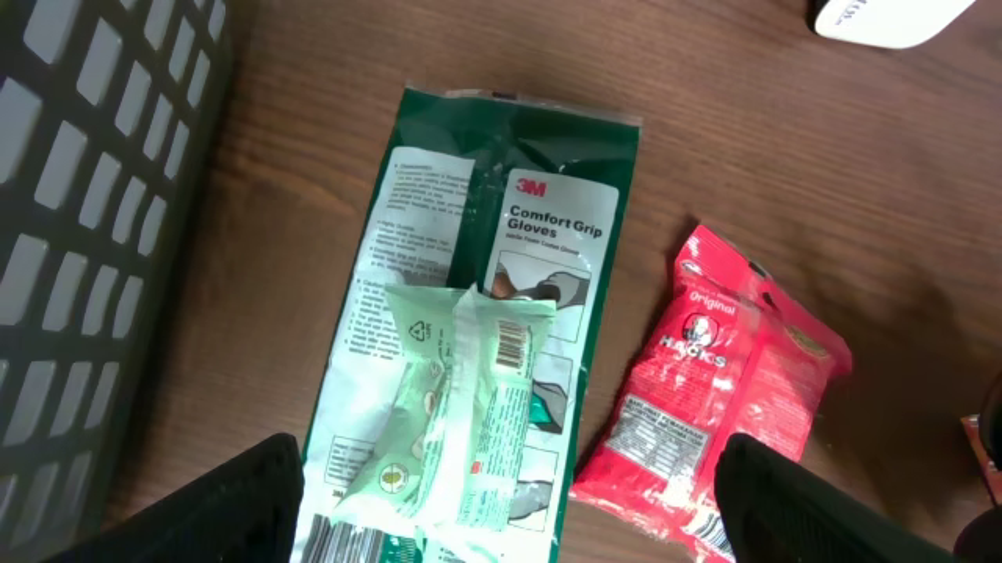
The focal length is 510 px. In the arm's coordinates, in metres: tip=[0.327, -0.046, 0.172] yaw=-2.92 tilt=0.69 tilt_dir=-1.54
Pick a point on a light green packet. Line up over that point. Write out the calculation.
Light green packet: pixel (450, 443)
Where the gripper would land: (455, 424)
Error right in the image ≈ -0.002 m
Error up in the image ≈ -0.009 m
Image right, in the arm's axes = (cos(yaw), sin(yaw)) = (cos(-2.92), sin(-2.92)) = (-0.976, -0.220)
Image up, in the arm's axes = (-sin(yaw), cos(yaw)) = (0.220, -0.976)
Move = error right · image right + error up · image up = -0.002 · (-0.976, -0.220) + (-0.009) · (0.220, -0.976) = (0.000, 0.009) m
Target = tip + move = (0.327, -0.046) + (0.000, 0.009) = (0.327, -0.037) m
Length of the move = √(0.000² + 0.009²) = 0.009 m
Lined up to begin with (within 0.02 m)? 0.009 < 0.02, so yes
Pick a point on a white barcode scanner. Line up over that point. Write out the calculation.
White barcode scanner: pixel (896, 24)
Where the gripper would land: (455, 424)
Error right in the image ≈ 0.285 m
Error up in the image ≈ 0.256 m
Image right, in the arm's axes = (cos(yaw), sin(yaw)) = (cos(-2.92), sin(-2.92)) = (-0.976, -0.220)
Image up, in the arm's axes = (-sin(yaw), cos(yaw)) = (0.220, -0.976)
Move = error right · image right + error up · image up = 0.285 · (-0.976, -0.220) + 0.256 · (0.220, -0.976) = (-0.222, -0.313) m
Target = tip + move = (0.327, -0.046) + (-0.222, -0.313) = (0.105, -0.359) m
Length of the move = √((-0.222)² + (-0.313)²) = 0.384 m
Lined up to begin with (within 0.02 m)? 0.384 ≥ 0.02, so no
